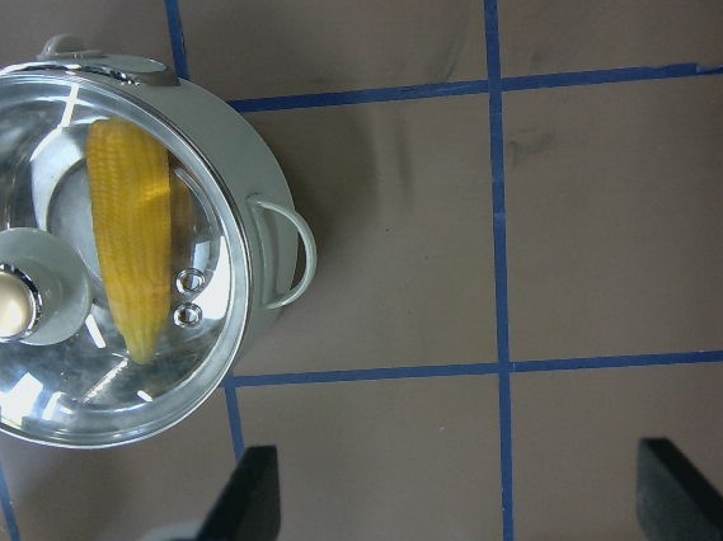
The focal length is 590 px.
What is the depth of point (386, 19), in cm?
44.5
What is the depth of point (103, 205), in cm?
39.2
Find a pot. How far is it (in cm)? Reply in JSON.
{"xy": [249, 172], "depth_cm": 38.2}
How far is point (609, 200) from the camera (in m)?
0.471
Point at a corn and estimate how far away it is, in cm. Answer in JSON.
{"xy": [134, 236], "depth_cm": 39.7}
